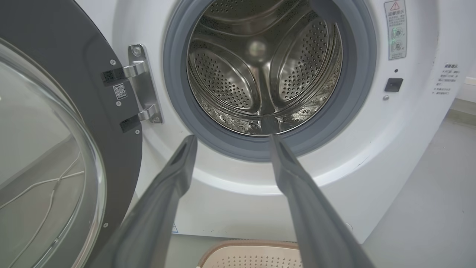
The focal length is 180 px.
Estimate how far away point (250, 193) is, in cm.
41.7
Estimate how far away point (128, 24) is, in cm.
26.9
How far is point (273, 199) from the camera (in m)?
0.420
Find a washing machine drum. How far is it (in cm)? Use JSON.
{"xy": [270, 81], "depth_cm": 66.8}
